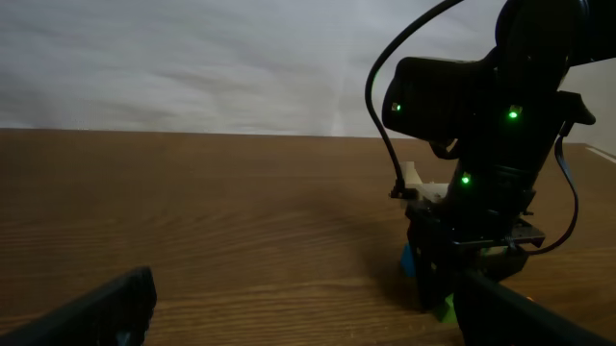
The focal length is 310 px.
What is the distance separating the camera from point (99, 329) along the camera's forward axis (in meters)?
0.08

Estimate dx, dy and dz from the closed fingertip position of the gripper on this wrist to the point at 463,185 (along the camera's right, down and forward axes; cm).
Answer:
(13.0, -2.6, 15.2)

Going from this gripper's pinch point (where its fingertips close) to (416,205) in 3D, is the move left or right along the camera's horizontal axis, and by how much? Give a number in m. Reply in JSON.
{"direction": "right", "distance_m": 0.108}

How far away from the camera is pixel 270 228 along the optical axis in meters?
0.40

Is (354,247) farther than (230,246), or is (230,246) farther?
(354,247)

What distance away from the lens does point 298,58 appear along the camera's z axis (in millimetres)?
587

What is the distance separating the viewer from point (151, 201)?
1.347 feet

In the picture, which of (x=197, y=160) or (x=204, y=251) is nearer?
(x=204, y=251)

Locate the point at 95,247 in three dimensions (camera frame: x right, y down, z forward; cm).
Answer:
(-21.9, 7.9, 33.1)

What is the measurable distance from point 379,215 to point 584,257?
11.22 inches

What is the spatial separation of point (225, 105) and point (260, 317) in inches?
16.80

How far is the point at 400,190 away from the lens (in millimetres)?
341

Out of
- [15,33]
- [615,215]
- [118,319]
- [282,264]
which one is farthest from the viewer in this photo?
[615,215]

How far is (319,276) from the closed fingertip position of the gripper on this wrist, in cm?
25.3

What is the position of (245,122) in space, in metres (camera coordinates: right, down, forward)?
(-0.111, -0.103, 0.628)

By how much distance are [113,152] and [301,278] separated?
38.4cm

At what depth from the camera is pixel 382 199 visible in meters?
0.49

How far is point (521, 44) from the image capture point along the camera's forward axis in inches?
7.56

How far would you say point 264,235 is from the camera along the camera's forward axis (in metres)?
0.38

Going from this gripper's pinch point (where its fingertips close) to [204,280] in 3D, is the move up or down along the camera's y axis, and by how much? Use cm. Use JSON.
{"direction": "down", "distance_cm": 7.1}

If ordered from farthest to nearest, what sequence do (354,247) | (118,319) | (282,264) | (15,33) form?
(15,33)
(354,247)
(282,264)
(118,319)

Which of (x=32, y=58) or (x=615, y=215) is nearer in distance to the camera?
(x=32, y=58)

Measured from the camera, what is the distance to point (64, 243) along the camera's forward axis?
329mm

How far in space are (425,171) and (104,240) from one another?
1.723ft

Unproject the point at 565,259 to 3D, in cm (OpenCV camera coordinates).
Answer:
(35.5, 11.6, 41.5)

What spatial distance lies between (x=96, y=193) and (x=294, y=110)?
1.235 feet

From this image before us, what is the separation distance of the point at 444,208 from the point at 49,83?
24.39 inches
